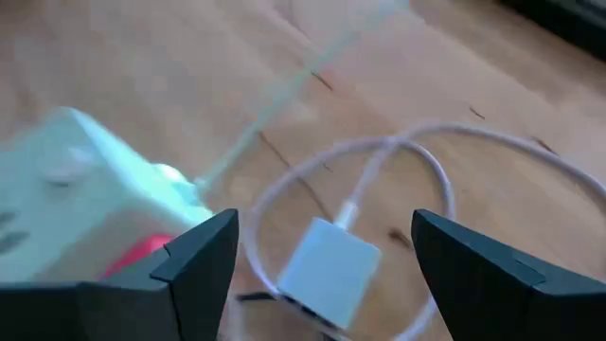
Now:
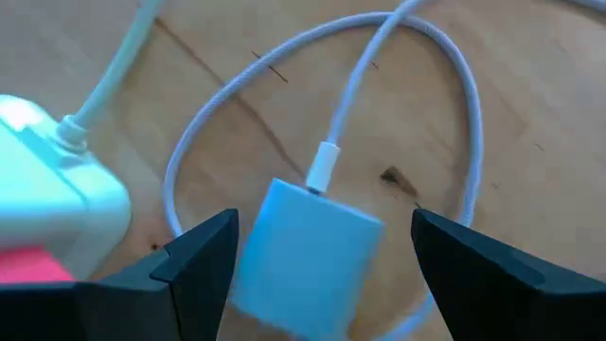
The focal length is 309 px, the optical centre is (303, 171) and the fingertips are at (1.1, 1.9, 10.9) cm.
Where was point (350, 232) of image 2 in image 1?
[360, 254]
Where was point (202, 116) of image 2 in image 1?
[277, 188]
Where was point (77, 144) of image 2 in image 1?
[202, 196]
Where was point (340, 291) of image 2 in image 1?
[349, 294]
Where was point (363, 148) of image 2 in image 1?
[376, 214]
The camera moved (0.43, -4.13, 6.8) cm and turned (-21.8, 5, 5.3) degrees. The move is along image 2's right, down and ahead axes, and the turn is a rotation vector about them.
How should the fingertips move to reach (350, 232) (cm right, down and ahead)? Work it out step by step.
Same point in image 1: (360, 254)
Lens distortion: small
Without the rotation = (360, 254) rotated by (21.8, -5, -5.3) degrees = (333, 130)
Disparity in y = 130 − 232 = -102 px
Pixels from centre = 130 − 171 = -41 px
Depth = (focal length × move down − pixels from centre × move ahead) ÷ disparity = (309 × (-4.13) − (-41) × 6.8) ÷ (-102) = (-1276.17 − (-278.8)) ÷ (-102) = -997.37 ÷ (-102) = 9.8 cm
Right of the camera = (x − centre x) × depth ÷ focal length = (350 − 303) × 9.8 ÷ 309 = 1.5 cm
Down from the camera = (y − centre y) × depth ÷ focal length = (232 − 171) × 9.8 ÷ 309 = 1.9 cm
From the fingertips = (right, down, depth) − fingertips = (1.5, 1.9, 9.8) − (1.1, 1.9, 10.9) = (0.4, 0.0, -1.1) cm
If I closed now, would that point be between the fingertips? yes
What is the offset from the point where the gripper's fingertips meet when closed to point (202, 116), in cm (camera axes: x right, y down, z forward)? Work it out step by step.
Same point in image 1: (277, 188)
Lens distortion: small
Without the rotation = (277, 188) rotated by (21.8, -5, -5.3) degrees = (243, 70)
Disparity in y = 70 − 116 = -46 px
Pixels from centre = 70 − 171 = -101 px
Depth = (focal length × move down − pixels from centre × move ahead) ÷ disparity = (309 × (-4.13) − (-101) × 6.8) ÷ (-46) = (-1276.17 − (-686.8)) ÷ (-46) = -589.37 ÷ (-46) = 12.8 cm
Right of the camera = (x − centre x) × depth ÷ focal length = (202 − 303) × 12.8 ÷ 309 = -4.2 cm
Down from the camera = (y − centre y) × depth ÷ focal length = (116 − 171) × 12.8 ÷ 309 = -2.3 cm
From the fingertips = (right, down, depth) − fingertips = (-4.2, -2.3, 12.8) − (1.1, 1.9, 10.9) = (-5.3, -4.2, 1.9) cm
If I closed now, would that point be between the fingertips? no
